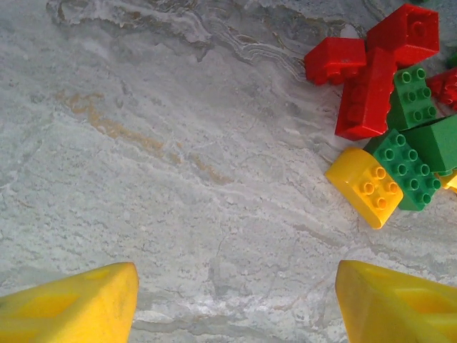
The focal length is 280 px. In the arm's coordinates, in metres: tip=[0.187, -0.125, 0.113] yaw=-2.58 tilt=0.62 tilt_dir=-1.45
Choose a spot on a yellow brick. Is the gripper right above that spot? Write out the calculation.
Yellow brick: at (364, 186)
Spot straight below the gripper: (192, 239)
Gap right in the picture ≈ 0.122 m
Gap up in the picture ≈ 0.037 m
Picture right, in the arm's axes = (cos(yaw), sin(yaw)) = (cos(-2.58), sin(-2.58)) = (-0.846, -0.533)
Picture up, in the arm's axes = (-sin(yaw), cos(yaw)) = (0.533, -0.846)
Move = gap right × picture right + gap up × picture up = 0.122 × (-0.846, -0.533) + 0.037 × (0.533, -0.846) = (-0.083, -0.096) m
Target = tip + move = (0.187, -0.125) + (-0.083, -0.096) = (0.104, -0.221) m
Distance to move = √((-0.083)² + (-0.096)²) = 0.127 m
Lined up (within 0.02 m)? 0.127 ≥ 0.02, so no
